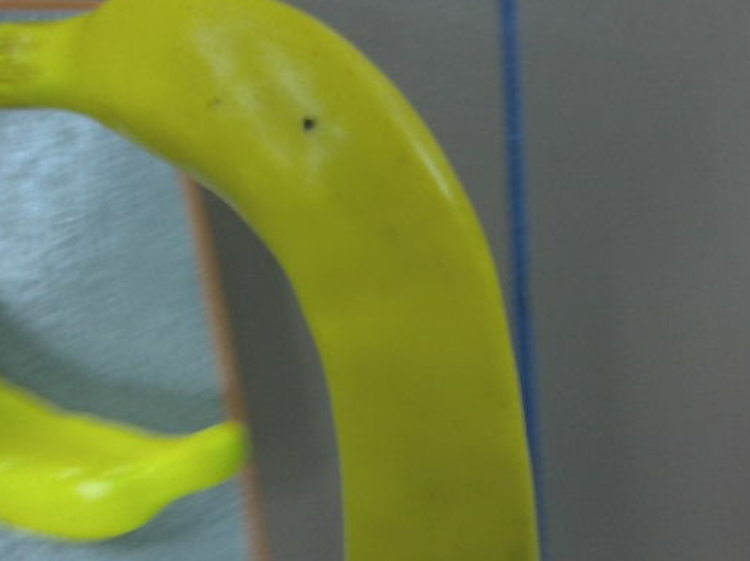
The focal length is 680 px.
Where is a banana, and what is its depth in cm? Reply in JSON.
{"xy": [216, 76], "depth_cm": 10.8}
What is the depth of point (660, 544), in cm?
38.2
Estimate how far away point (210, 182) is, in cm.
11.6
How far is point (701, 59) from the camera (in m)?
0.41
